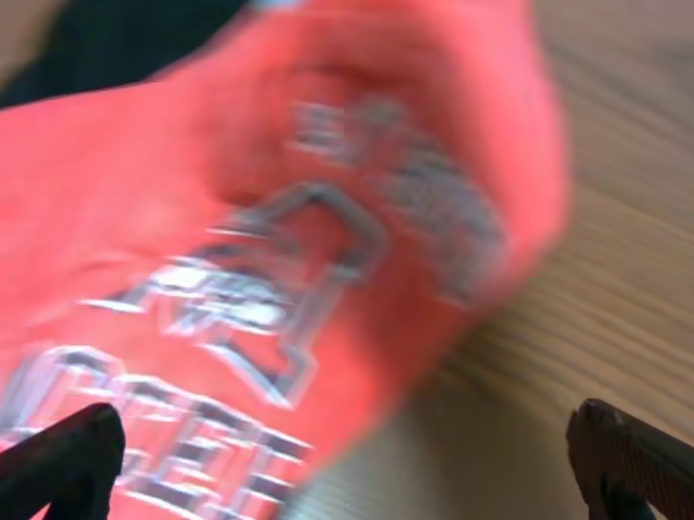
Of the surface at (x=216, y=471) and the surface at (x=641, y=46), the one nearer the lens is the surface at (x=216, y=471).
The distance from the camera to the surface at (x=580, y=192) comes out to 294 millimeters.
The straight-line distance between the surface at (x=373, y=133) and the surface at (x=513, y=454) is 196 millimeters.
